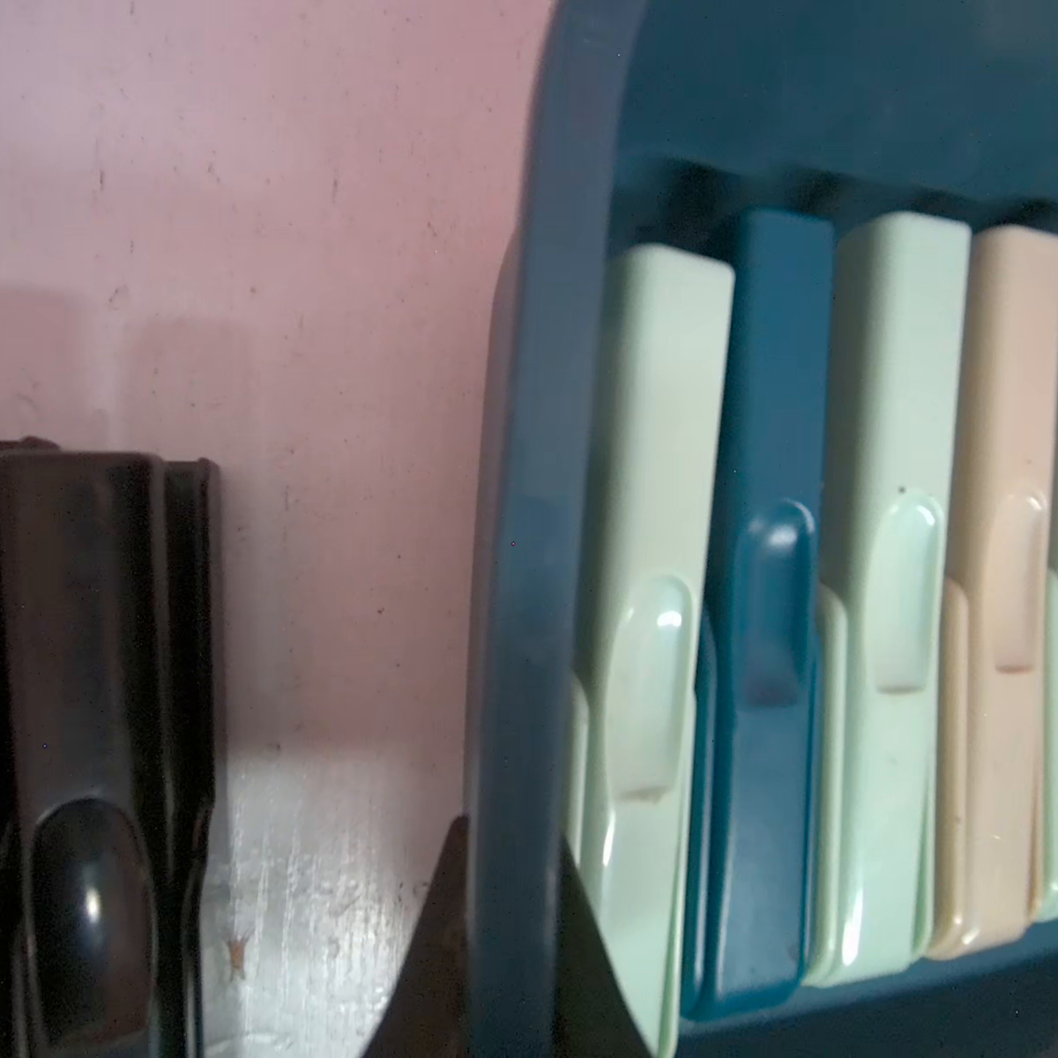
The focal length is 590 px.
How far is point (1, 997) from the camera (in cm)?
8.8
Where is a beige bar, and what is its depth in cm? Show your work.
Position in the image: (1012, 328)
Opposite edges: (980, 949), (1014, 227)
Span in the image = sqrt((1014 - 980)**2 + (949 - 227)**2) = 723 px
True span ~ 14.2 cm
Distance = focal length * true span / span in the image = 590 * 14.2 / 723 = 11.6 cm
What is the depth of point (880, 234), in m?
0.113
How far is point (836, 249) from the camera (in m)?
0.115
